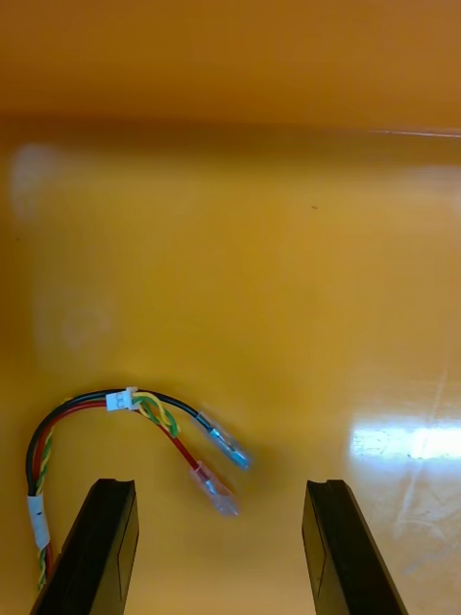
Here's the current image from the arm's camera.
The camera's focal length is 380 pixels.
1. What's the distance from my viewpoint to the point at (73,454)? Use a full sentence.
From the lens, the point at (73,454) is about 12.4 centimetres away.
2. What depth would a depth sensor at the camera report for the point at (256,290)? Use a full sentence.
From the lens, the point at (256,290) is about 10.3 centimetres away.
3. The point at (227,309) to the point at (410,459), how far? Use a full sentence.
A straight line from the point at (227,309) to the point at (410,459) would be 7.7 centimetres long.
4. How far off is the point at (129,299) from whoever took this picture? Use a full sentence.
The point at (129,299) is at a depth of 10.5 centimetres.
